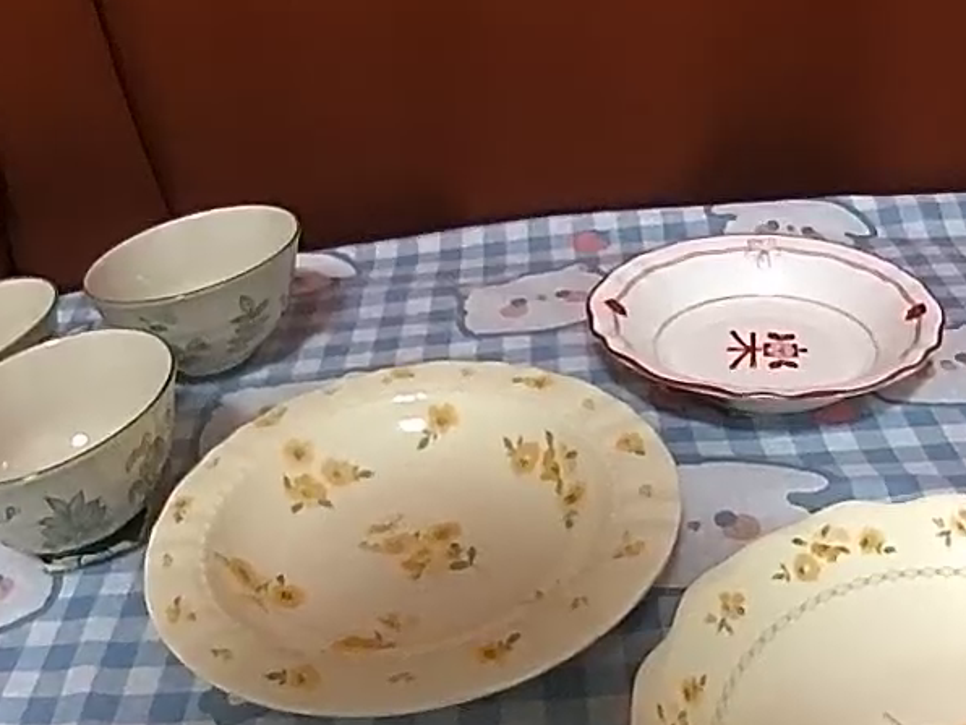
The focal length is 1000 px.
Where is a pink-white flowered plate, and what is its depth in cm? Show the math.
Position in the image: (757, 321)
Edge pixels: (592, 324), (942, 324)
Apparent size = 942 - 592 = 350 px
Physical size ≈ 17.2 cm
Depth = focal length · physical size / apparent size = 1000 · 17.2 / 350 = 49.1 cm
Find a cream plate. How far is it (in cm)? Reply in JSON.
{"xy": [856, 694], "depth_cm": 31.9}
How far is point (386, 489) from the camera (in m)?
0.420
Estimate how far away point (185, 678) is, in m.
0.352
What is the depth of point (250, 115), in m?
0.591
